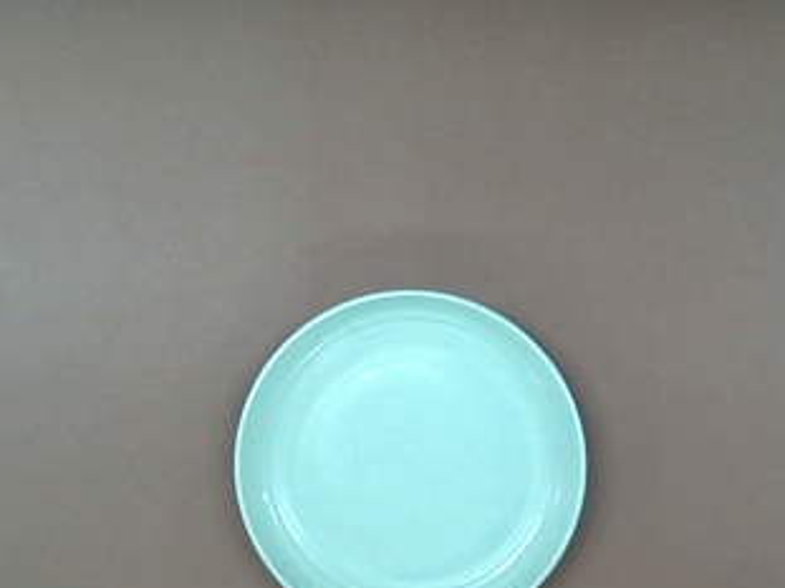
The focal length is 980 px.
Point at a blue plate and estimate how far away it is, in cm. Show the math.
Pixel: (407, 435)
Edge pixels: (236, 465), (584, 465)
Size in pixels = 584 − 236 = 348 px
True size ≈ 19.8 cm
Depth = focal length × true size / size in pixels = 980 × 19.8 / 348 = 55.8 cm
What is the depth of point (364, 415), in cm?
57.2
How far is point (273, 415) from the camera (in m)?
0.565
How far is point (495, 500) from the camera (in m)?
0.572
